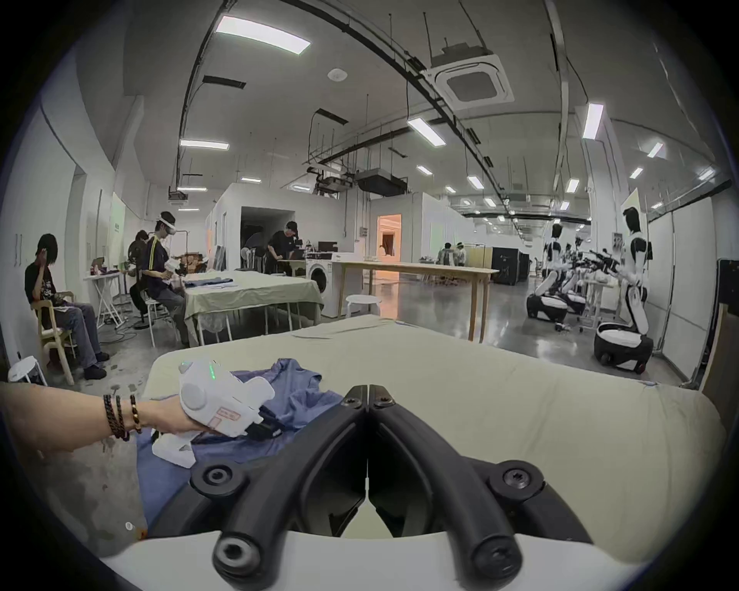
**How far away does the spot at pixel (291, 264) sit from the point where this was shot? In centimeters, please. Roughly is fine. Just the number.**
355

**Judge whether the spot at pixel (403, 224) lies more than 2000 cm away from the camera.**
No

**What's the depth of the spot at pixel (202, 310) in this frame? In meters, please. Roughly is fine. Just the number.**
1.24

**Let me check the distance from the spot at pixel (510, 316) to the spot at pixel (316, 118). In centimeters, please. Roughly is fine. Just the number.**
712

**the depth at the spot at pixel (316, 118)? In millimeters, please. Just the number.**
5005

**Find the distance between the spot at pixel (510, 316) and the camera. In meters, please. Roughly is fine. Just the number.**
3.14

